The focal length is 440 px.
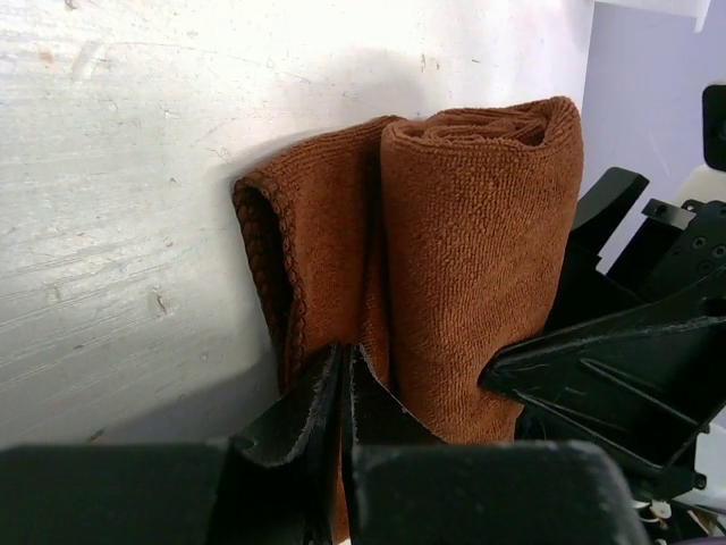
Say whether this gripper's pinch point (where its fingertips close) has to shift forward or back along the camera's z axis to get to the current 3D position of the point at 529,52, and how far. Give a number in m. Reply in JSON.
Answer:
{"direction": "forward", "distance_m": 0.163}

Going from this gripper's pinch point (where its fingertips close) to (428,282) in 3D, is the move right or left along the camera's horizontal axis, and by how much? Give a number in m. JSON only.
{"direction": "right", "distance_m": 0.025}

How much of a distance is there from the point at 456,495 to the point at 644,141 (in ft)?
2.225

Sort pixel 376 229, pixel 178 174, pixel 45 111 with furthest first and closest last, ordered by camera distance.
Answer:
pixel 376 229 → pixel 178 174 → pixel 45 111

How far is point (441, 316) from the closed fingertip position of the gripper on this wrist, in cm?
3.4

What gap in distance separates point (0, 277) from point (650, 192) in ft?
2.262

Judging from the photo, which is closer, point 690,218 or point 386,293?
point 386,293

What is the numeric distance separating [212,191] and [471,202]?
0.215 feet

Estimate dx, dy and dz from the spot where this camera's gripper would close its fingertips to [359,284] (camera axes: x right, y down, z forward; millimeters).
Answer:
(4, -22, 1)

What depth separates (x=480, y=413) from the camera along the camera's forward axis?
0.161 m

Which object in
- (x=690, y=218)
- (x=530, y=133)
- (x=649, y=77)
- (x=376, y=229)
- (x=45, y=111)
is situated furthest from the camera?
(x=649, y=77)

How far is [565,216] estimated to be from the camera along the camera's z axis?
0.454ft

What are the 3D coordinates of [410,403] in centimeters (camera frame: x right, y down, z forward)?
(1.4, 4.5, 15.7)

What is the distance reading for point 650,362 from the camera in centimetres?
15.3

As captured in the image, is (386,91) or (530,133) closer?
(530,133)

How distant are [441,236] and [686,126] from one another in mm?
594

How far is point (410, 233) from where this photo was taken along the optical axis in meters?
0.128

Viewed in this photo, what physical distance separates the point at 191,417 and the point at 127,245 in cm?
4.6

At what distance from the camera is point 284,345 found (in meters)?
0.128

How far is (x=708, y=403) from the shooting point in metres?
0.153

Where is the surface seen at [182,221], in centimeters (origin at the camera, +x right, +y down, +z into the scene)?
(-4.2, -1.2, 9.8)

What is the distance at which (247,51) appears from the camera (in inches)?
4.16

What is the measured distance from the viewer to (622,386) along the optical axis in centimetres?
15.8

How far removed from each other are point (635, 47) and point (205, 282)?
64.7cm

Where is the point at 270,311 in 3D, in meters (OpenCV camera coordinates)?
(-0.028, 0.010, 0.123)

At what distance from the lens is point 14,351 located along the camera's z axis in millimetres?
74
